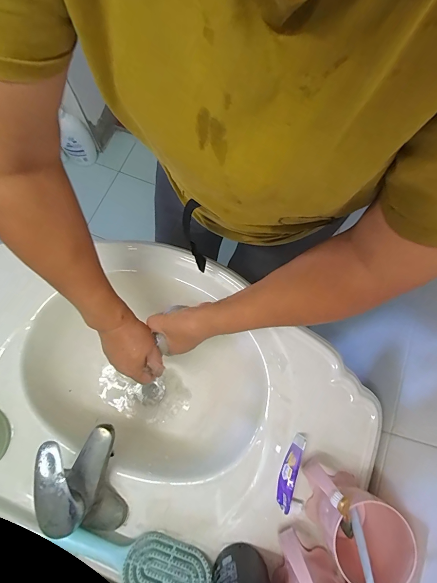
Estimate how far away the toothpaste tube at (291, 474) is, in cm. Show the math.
Edge pixels: (299, 432), (280, 509)
Actual span ~ 11.5 cm
Apparent span = sqrt((299 - 280)**2 + (509 - 432)**2) = 79 px
Focal length ~ 310 px
Distance from the camera = focal length * actual span / apparent span = 310 * 11.5 / 79 = 45.1 cm
